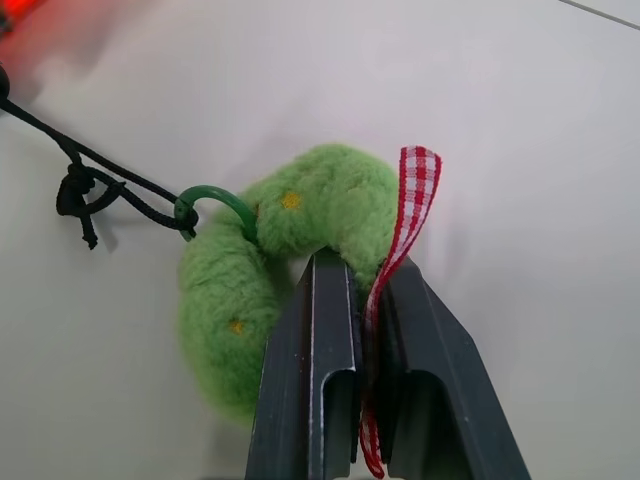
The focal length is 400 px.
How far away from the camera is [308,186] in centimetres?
9.5

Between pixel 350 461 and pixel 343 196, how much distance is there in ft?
0.170

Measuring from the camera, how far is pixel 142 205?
0.381 ft

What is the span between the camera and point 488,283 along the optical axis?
0.110 m

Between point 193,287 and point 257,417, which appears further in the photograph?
point 193,287

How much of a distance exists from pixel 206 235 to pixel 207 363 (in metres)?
0.031

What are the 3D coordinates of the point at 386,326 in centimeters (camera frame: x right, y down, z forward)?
(1.2, 1.5, 6.7)

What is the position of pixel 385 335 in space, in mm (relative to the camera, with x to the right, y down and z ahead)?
(12, 16, 67)

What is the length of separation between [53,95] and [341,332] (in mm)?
134

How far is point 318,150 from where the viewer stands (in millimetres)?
101

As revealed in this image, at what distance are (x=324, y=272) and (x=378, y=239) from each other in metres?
0.013

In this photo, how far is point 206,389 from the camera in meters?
0.081

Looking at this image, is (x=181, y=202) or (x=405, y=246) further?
(x=181, y=202)

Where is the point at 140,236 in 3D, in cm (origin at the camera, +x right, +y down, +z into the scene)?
(-5.0, -0.1, 11.3)

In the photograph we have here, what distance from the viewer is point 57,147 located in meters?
0.125

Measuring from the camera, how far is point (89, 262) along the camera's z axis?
0.110 metres

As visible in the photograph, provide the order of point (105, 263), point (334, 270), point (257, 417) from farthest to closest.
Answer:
point (105, 263) > point (334, 270) > point (257, 417)

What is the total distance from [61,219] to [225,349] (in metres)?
0.072

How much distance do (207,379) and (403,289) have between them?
0.143 feet

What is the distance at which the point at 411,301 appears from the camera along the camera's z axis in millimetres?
69

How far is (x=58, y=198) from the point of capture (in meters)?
0.115

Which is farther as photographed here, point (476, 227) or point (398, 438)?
point (476, 227)

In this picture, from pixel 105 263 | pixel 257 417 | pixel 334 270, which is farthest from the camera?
pixel 105 263
